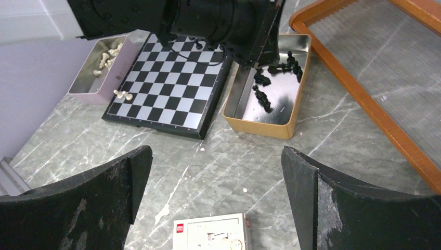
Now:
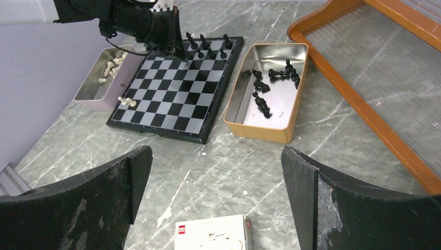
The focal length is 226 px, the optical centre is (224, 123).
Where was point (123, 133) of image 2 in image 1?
[119, 127]
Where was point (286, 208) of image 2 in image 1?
[287, 206]
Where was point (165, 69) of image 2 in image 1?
[162, 60]
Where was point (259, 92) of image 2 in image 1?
[259, 86]
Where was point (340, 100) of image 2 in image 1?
[344, 94]
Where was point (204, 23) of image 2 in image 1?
hidden
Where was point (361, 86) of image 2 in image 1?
[366, 80]
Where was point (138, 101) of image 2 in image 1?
[134, 94]
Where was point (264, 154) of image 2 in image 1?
[264, 151]
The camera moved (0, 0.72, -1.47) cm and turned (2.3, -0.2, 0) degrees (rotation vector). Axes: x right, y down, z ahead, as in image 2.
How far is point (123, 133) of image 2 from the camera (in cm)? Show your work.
In image 1: (119, 127)
Lens distortion: small
Corrected for the turn = (119, 127) rotated by (-2.3, 0.2, 0) degrees = (120, 136)
Parallax in x = 120 - 123 = -3 px, too small to triangulate
Estimated depth ~ 53.9 cm
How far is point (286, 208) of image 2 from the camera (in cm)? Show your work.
In image 1: (287, 206)
Lens distortion: small
Corrected for the turn = (287, 206) rotated by (-2.3, 0.2, 0) degrees = (289, 217)
Parallax in y = 217 - 208 = 9 px, too small to triangulate
Estimated depth ~ 34.1 cm
